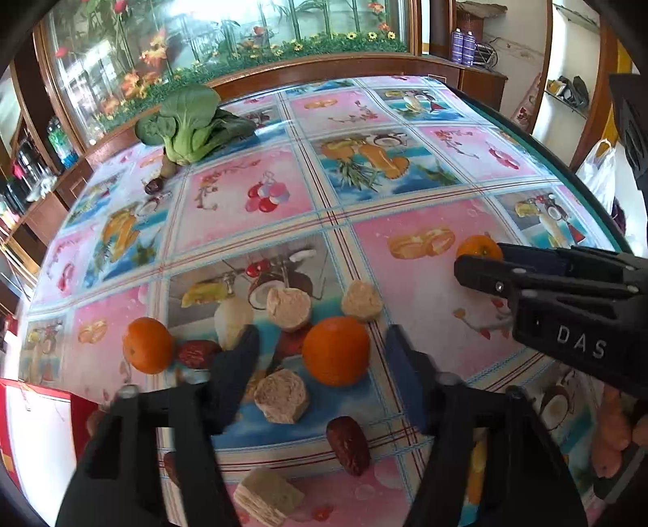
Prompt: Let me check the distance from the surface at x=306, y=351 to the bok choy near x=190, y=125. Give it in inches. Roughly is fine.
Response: 11

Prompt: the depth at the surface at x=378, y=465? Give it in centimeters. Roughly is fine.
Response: 9

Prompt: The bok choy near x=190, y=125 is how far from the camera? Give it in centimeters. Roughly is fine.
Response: 22

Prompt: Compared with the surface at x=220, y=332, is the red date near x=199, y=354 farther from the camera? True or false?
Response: False.

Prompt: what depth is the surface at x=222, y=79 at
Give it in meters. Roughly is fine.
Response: 0.76

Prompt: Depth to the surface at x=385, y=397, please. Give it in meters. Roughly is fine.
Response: 0.11

